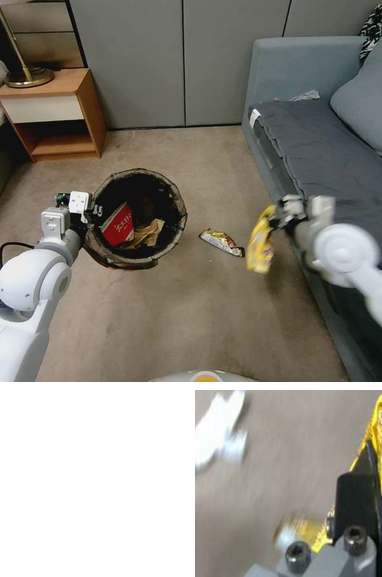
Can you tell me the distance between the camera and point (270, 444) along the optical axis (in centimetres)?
63.5

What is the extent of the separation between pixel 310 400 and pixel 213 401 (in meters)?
0.264

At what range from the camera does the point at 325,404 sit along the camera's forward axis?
61.8cm

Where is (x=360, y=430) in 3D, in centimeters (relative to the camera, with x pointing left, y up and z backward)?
(-14.7, 8.2, -55.9)

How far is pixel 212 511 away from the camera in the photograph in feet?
2.046

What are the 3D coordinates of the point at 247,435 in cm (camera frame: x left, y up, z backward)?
(8.9, 8.2, -67.0)

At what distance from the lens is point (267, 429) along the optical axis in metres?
0.653

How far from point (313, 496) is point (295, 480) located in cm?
5.1

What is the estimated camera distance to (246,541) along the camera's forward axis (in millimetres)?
563

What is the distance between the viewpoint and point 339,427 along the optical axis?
0.581 m

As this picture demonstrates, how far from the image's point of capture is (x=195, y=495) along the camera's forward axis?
656 mm

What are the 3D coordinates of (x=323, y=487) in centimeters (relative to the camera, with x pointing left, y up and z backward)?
(-6.8, -0.6, -54.1)

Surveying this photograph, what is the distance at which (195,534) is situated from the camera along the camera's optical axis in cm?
61.6

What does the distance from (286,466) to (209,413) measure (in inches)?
9.46

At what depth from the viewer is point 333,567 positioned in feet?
0.257
